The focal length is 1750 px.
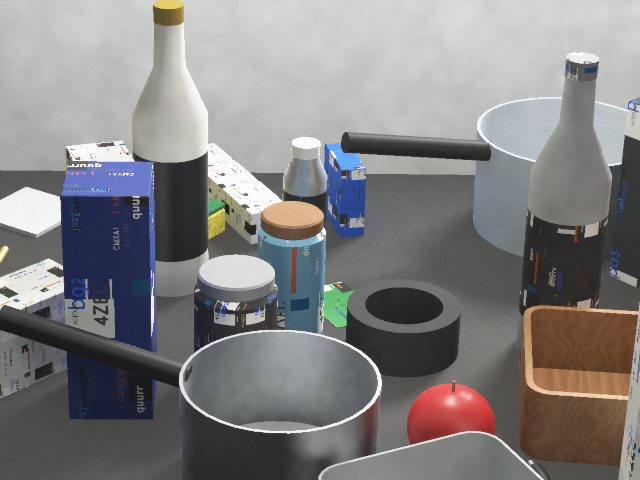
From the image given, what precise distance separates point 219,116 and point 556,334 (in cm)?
76.9

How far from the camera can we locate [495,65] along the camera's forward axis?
7.477ft

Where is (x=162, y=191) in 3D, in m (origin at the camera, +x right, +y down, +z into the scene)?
(-0.157, -0.048, 1.745)

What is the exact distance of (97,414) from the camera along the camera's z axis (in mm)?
1579

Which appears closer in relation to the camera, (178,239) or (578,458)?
(578,458)

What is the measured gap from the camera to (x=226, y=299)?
1.576 metres

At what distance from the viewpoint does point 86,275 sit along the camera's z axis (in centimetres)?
151.7

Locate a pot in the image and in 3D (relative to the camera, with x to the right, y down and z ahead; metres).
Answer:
[247,396], at (-0.065, 0.140, 1.562)

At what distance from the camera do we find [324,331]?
1.740 meters

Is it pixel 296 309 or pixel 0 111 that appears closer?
pixel 296 309

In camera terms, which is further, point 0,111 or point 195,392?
point 0,111

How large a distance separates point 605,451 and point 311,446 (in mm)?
287

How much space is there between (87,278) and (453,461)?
352 millimetres

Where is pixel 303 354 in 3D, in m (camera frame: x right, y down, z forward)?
(-0.015, 0.101, 1.549)

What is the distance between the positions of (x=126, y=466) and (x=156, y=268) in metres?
0.318

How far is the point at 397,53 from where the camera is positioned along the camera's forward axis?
7.438ft

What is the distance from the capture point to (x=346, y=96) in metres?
2.291

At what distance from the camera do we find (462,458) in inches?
57.85
